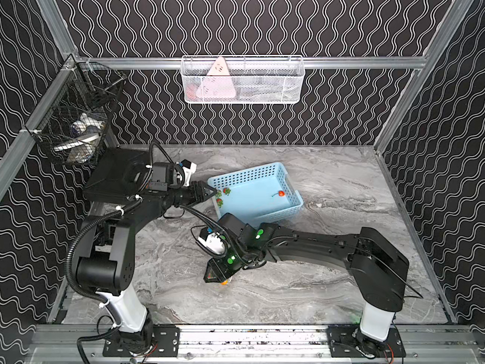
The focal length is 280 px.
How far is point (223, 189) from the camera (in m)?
1.066
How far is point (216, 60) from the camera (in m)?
0.894
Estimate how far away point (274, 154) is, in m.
1.213
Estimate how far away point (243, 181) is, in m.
1.078
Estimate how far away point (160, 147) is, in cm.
84.7
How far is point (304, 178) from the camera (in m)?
1.114
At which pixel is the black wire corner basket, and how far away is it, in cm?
(79, 106), 102.5 cm
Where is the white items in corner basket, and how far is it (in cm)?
(87, 130), 88.4 cm
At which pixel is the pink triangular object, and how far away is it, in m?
(217, 83), 0.874 m
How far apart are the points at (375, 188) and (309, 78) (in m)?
0.499
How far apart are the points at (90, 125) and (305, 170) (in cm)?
81.4
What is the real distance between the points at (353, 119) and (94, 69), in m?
1.008
